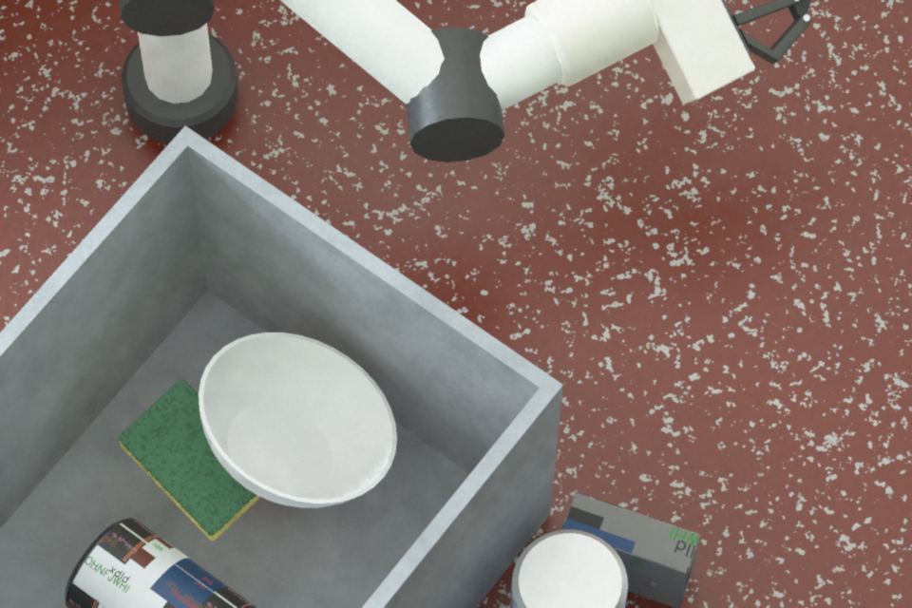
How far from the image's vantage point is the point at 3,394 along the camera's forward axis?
2084mm

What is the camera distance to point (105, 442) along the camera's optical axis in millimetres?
2252

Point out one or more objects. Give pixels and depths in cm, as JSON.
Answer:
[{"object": "box", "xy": [640, 547], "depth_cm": 215.3}, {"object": "bowl", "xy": [295, 420], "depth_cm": 217.3}]

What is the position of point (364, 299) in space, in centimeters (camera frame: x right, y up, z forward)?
(-5.9, 0.3, 211.5)

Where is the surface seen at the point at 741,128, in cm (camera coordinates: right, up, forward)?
(20.5, 12.6, 236.3)

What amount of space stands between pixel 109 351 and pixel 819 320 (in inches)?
19.51

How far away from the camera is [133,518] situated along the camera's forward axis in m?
2.175

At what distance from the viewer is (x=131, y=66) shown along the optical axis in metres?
2.339

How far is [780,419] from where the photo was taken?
7.439 ft

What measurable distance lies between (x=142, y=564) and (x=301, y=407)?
14.9 cm

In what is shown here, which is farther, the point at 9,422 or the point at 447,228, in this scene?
the point at 447,228

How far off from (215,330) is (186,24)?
0.726 ft

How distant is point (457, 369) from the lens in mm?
2103

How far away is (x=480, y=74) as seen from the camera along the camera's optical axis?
2147 mm

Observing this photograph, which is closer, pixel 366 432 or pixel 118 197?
pixel 366 432

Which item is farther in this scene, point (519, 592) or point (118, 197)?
point (118, 197)

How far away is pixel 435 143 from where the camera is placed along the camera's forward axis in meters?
2.157

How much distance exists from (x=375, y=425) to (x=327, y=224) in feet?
0.507
